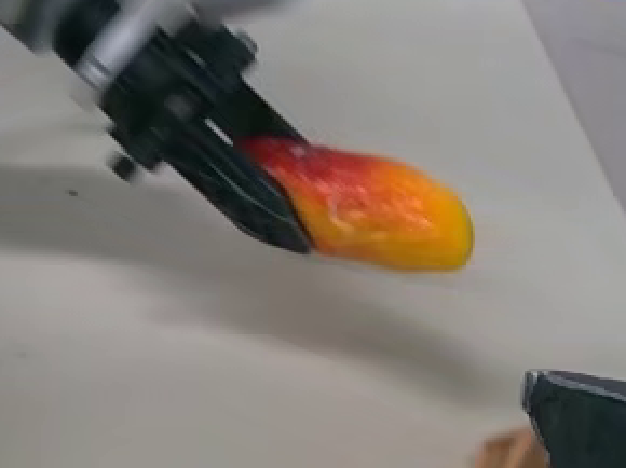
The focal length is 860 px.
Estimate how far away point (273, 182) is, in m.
0.349
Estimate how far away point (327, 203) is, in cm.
34.7
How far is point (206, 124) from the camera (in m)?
0.344
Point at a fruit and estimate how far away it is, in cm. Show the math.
Position in the image: (368, 208)
Edge pixels: (343, 258), (364, 156)
Size in pixels = sqrt((364 - 343)^2 + (258 - 156)^2) = 104 px
Actual size ≈ 4.3 cm
Depth = focal length * actual size / size in pixels = 860 * 4.3 / 104 = 35.6 cm
